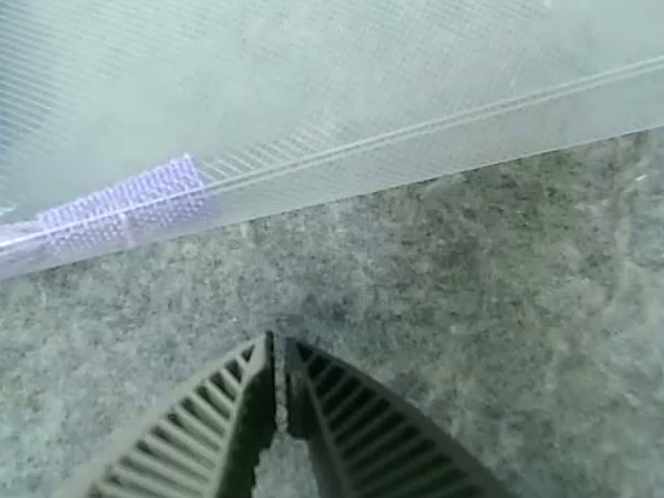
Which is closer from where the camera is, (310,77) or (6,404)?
(6,404)

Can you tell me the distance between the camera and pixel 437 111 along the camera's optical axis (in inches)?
6.74

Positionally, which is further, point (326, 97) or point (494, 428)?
point (326, 97)

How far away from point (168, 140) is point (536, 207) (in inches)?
3.83

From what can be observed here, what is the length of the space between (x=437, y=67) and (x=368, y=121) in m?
0.024

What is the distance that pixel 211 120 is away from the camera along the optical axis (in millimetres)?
172

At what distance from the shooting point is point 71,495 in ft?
0.283

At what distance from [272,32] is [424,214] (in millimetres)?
67

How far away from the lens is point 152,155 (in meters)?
0.169

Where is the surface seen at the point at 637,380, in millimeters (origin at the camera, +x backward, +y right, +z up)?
(-152, 72, -31)

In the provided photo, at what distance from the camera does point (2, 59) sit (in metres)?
0.178

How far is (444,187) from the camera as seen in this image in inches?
6.52

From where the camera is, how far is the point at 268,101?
17.3 cm

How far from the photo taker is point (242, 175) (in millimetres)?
167

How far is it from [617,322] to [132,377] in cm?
11.7

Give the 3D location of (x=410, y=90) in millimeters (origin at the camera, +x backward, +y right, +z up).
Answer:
(-173, 21, 43)

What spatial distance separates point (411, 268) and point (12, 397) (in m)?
0.101

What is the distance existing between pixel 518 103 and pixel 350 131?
0.045 metres

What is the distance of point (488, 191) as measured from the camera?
0.165m

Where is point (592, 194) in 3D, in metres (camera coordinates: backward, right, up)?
(-0.164, 0.066, 0.014)

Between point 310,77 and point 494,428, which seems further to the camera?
point 310,77
